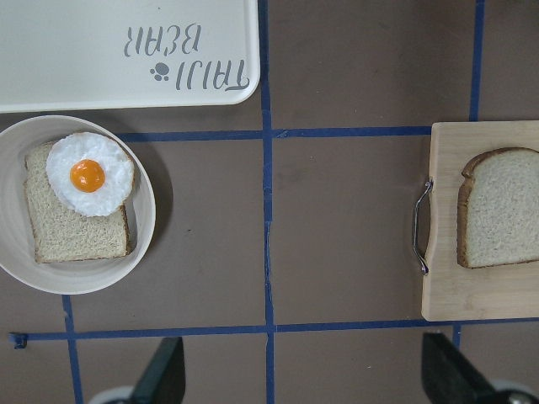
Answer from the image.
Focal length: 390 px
the plate at (76, 277) sideways distance from gripper (cm) = 24.1 to the left
sideways offset of the bread at (498, 193) from fingertips (cm) = 24.6 to the right
fingertips to the bread at (498, 193) along approach axis (cm) = 28.7
